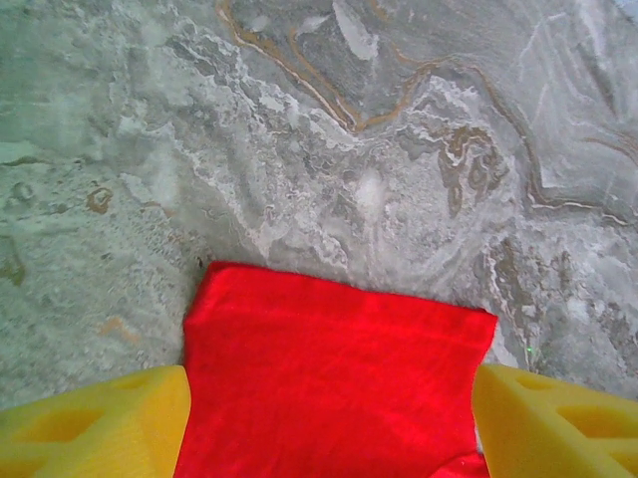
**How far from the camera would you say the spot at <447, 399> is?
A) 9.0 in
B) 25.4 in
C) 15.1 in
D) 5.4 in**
A

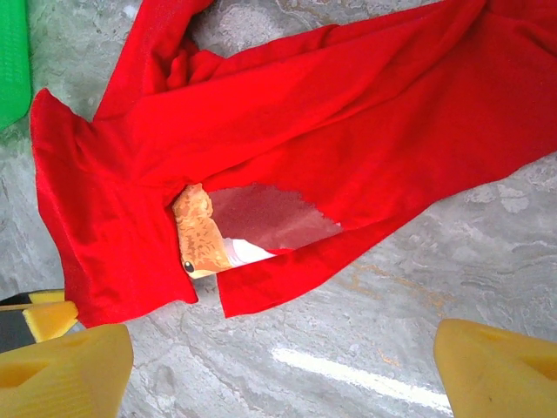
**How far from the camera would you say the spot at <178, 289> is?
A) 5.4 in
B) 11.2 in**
B

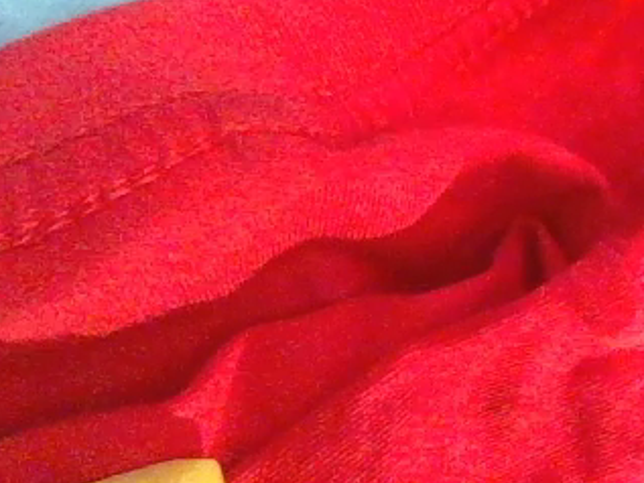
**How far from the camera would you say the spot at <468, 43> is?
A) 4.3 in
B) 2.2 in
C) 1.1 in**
A

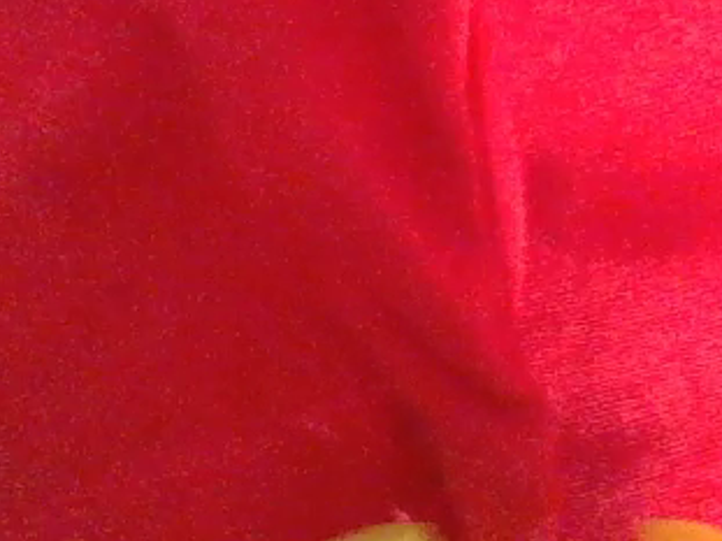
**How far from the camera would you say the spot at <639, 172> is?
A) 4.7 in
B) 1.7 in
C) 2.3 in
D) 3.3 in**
D

